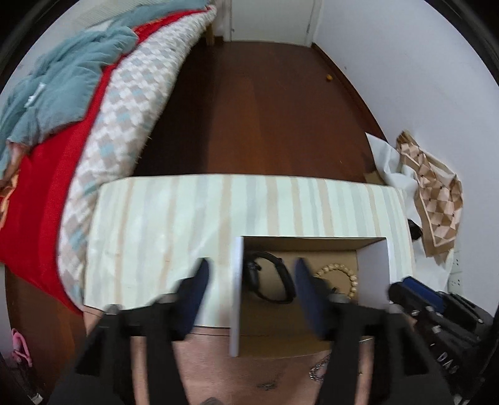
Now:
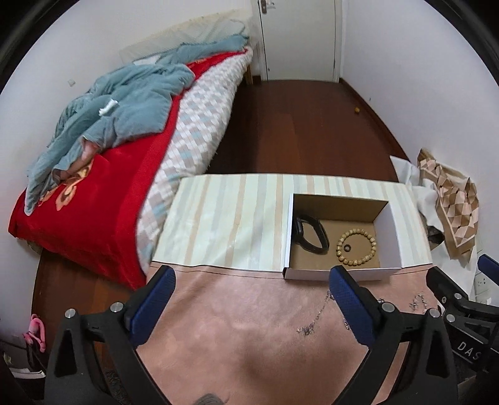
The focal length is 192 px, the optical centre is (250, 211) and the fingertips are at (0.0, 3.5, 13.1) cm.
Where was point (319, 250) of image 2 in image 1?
[282, 301]
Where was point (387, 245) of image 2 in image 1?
[374, 287]
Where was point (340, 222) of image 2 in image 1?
[312, 253]
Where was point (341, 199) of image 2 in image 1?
[318, 240]
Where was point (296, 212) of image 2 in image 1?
[249, 247]
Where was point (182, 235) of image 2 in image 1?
[107, 274]
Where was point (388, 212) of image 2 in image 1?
[382, 250]
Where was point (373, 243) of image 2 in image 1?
[354, 282]
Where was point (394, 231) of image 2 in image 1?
[387, 274]
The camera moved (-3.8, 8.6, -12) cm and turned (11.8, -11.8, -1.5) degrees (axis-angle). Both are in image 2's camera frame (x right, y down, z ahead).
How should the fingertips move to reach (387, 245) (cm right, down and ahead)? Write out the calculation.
Match in image 1: (374, 287)
Lens distortion: too large to triangulate
Depth by eye ≈ 25.2 cm
Right of the camera ≈ 22.3 cm
Down from the camera ≈ 5.6 cm
Offset = (right, down, depth) − fingertips = (22.3, 5.6, 25.2) − (0.0, 3.5, 13.1) = (22.3, 2.1, 12.1) cm
Between the fingers? no
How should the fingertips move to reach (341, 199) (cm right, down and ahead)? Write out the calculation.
Match in image 1: (318, 240)
Lens distortion: small
With the camera's turn undone = (318, 240) rotated by (-11.8, 11.8, 1.5) degrees = (371, 291)
Parallax in y = 291 − 199 = 92 px
Pixels from centre = 291 − 211 = 80 px
Depth = (focal length × move down − pixels from centre × move ahead) / parallax = (192 × 8.6 − 80 × (-12)) / 92 = (1651.2 − (-960)) / 92 = 2611.2 / 92 = 28.4 cm
Right of the camera ≈ 14.7 cm
Down from the camera ≈ -1.9 cm
Offset = (right, down, depth) − fingertips = (14.7, -1.9, 28.4) − (0.0, 3.5, 13.1) = (14.7, -5.4, 15.3) cm
Between the fingers? no
